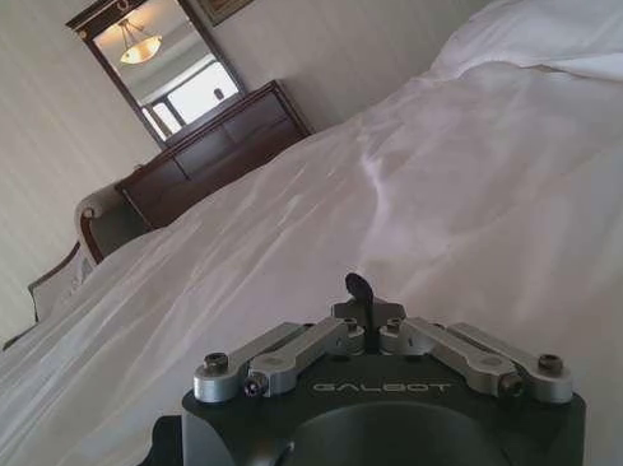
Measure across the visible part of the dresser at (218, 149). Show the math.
Real span ≈ 111.8 cm
Edges: (132, 206), (290, 103)
Span in the image = sqrt((290 - 132)^2 + (206 - 103)^2) = 189 px
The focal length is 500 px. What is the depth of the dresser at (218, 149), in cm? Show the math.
Distance = focal length * real span / span in the image = 500 * 111.8 / 189 = 295.8 cm
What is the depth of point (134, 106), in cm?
320.9
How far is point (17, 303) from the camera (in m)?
3.55
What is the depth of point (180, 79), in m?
3.22
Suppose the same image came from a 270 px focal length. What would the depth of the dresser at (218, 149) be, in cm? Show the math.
Distance = focal length * real span / span in the image = 270 * 111.8 / 189 = 159.7 cm
